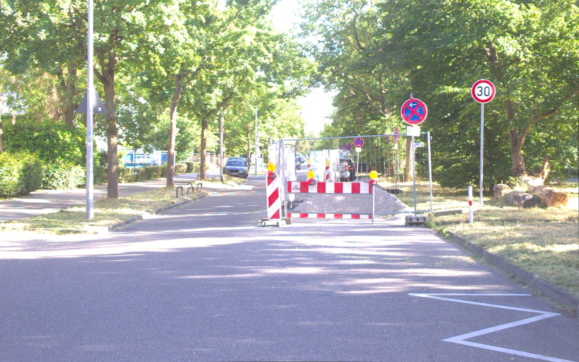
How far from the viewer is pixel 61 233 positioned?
75.6 ft

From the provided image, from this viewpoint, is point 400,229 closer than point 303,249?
No

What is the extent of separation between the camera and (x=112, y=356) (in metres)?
8.15

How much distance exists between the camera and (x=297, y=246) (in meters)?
18.1

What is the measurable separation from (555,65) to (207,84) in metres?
21.3

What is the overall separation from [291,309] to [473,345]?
2468 mm

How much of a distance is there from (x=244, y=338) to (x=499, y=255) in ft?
23.4

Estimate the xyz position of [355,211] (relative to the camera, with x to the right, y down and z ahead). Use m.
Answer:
(1.89, 0.96, 28.85)

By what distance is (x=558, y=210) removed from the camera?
2517 centimetres

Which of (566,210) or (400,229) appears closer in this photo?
(400,229)

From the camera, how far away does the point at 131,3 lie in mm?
30449

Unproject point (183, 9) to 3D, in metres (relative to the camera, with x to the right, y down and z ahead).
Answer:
(-3.07, -4.91, 30.50)

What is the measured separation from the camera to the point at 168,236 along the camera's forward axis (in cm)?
2212

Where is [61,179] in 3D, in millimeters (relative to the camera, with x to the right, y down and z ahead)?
(-10060, 76, 46092)

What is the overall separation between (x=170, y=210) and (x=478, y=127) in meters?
11.1

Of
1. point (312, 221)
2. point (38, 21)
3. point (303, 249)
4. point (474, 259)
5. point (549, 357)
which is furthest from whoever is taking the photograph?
point (38, 21)

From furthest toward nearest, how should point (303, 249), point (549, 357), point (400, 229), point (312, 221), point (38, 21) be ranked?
point (38, 21) → point (312, 221) → point (400, 229) → point (303, 249) → point (549, 357)

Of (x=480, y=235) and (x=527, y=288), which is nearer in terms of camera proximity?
(x=527, y=288)

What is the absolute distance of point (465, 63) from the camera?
34.8m

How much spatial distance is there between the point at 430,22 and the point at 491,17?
215 cm

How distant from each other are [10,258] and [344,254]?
5.66m

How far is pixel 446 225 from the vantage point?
23.0m

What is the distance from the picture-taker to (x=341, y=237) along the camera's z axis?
19942 millimetres
